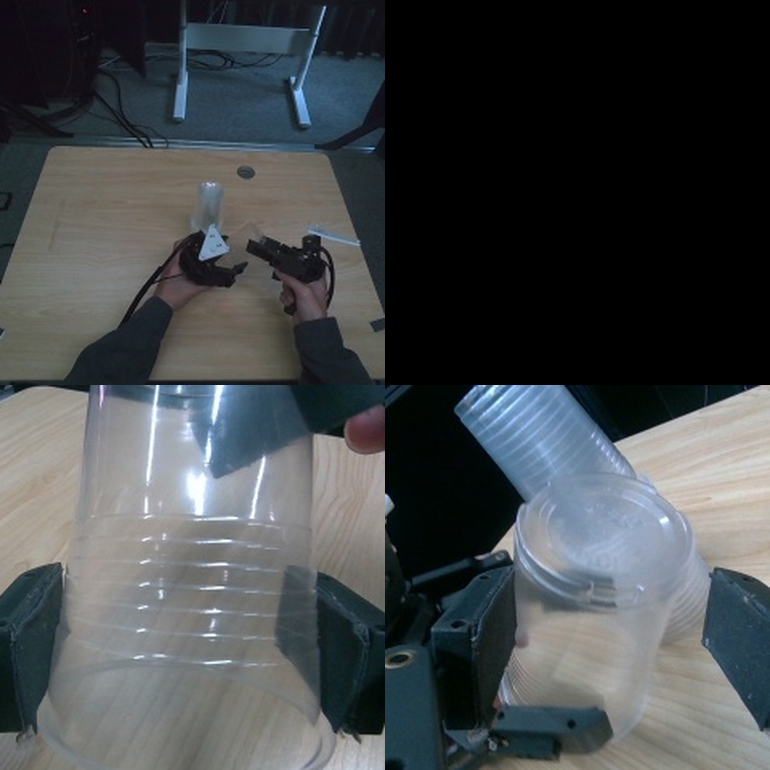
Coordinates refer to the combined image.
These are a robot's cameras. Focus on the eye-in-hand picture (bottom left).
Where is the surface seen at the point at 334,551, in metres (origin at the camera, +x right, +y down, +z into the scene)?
(0.089, -0.017, 0.240)

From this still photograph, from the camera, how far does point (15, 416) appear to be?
38.5 cm

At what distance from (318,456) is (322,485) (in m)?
0.049

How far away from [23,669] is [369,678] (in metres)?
0.067

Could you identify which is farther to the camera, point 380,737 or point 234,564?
point 380,737

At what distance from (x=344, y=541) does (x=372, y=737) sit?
131 millimetres

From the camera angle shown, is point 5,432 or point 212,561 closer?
point 212,561

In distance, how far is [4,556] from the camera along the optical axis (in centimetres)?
22.1

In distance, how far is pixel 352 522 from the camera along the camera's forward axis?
0.263m

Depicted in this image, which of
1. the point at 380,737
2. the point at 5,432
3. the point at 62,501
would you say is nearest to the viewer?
the point at 380,737

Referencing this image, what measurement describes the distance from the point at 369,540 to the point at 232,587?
207 mm

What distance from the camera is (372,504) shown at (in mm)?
278

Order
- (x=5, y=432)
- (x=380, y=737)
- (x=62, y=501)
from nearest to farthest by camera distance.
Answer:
(x=380, y=737) → (x=62, y=501) → (x=5, y=432)

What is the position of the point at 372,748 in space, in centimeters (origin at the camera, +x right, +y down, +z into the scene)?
(7.2, 6.9, 15.2)

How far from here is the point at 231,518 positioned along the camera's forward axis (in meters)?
0.074

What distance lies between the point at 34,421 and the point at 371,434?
35.8 centimetres

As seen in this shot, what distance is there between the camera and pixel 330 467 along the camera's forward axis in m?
0.316

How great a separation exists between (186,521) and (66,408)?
40.9 centimetres

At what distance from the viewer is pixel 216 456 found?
0.074 m

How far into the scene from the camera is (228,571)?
7.3 cm

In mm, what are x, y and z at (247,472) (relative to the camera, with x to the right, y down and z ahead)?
(11, -22, 75)

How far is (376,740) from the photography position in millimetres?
154

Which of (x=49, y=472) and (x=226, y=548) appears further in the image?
(x=49, y=472)
